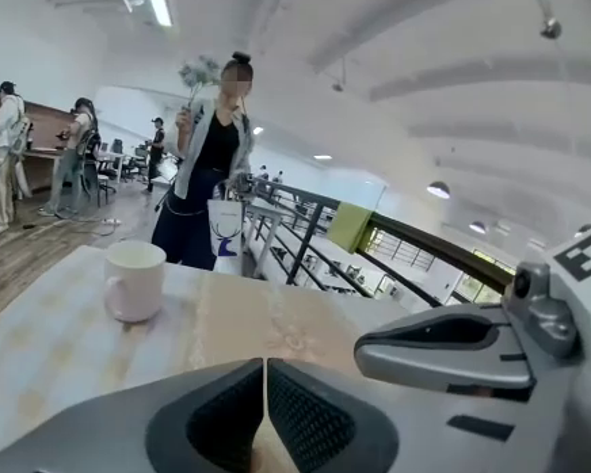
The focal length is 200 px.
Q: Using depth, how far is the white mug located at x=137, y=281 from the spot at pixel x=132, y=227 in m? Reply in plain English.
A: I get 2.56m.
Q: Based on this photo, what's the distance between the spot at pixel x=419, y=100 and the spot at pixel x=325, y=121 in m? Reply in plain English.
A: I get 1.86m.
Q: How long would a straight line from the spot at pixel x=155, y=342 to the spot at pixel x=354, y=122 be in m? Reply in plain English.
A: roughly 4.96m
Q: How far is the spot at pixel x=201, y=350 from the spot at pixel x=88, y=163 in m? Reply in plain English.
A: ~2.91m
Q: Tell me the distance between the camera and the white mug located at x=137, y=281. (in m) Reply in plain English.
A: That's 0.19m.
